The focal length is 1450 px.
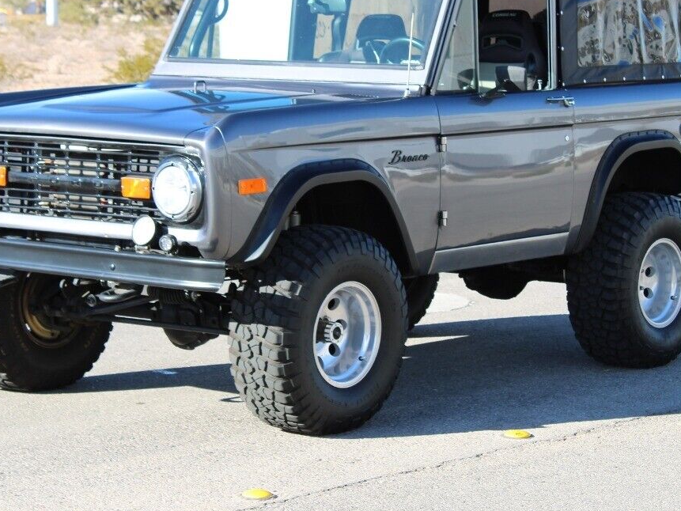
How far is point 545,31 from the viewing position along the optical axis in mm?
7062

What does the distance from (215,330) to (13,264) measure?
0.86 metres

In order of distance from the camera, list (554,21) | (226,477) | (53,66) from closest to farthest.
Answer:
(226,477)
(554,21)
(53,66)

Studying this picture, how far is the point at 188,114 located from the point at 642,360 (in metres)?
2.85

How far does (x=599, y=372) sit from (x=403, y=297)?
1605 mm

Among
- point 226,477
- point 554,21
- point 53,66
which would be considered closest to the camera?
point 226,477

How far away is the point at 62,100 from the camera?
6302mm

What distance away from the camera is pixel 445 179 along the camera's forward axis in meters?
6.34

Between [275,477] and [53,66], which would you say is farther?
[53,66]

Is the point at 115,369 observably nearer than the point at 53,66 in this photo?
Yes

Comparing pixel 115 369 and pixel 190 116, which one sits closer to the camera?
pixel 190 116

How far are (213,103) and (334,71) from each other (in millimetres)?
872

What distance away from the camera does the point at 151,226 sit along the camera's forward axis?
5.55m

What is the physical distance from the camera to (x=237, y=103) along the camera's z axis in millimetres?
6050

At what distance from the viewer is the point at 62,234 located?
5.93 metres

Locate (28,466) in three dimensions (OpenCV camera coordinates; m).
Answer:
(-1.20, 0.81, 5.59)

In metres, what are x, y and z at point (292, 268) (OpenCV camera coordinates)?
(-0.19, 0.05, 5.71)

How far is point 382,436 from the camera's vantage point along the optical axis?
606cm

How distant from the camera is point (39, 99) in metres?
6.45

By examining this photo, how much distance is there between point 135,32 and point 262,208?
45549 mm

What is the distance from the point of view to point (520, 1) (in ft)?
23.2

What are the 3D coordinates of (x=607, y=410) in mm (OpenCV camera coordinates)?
(1201, 695, 6523)

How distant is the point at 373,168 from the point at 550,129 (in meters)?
1.20
